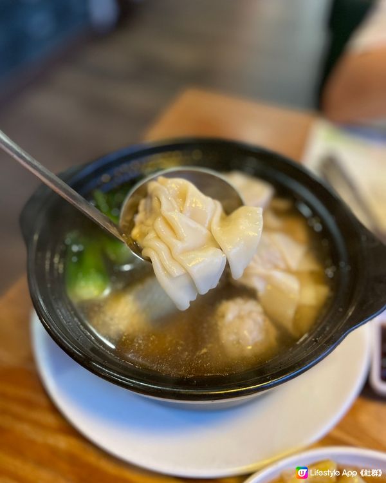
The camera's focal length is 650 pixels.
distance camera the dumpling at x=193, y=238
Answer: About 0.321 m
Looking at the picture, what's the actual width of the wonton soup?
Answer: About 0.135 m
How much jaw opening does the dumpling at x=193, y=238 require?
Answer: About 0.050 m
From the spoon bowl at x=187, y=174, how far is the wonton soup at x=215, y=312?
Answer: About 0.077 m
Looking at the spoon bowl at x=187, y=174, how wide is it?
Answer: About 0.060 m
